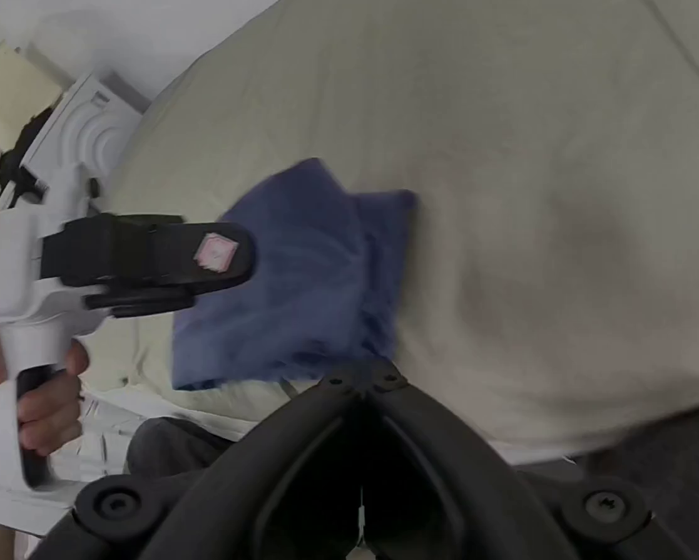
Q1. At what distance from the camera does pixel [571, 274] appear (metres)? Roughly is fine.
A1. About 0.19 metres.

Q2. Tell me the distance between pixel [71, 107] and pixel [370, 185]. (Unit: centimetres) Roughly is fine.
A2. About 151 centimetres.

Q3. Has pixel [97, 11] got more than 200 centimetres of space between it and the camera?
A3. No.

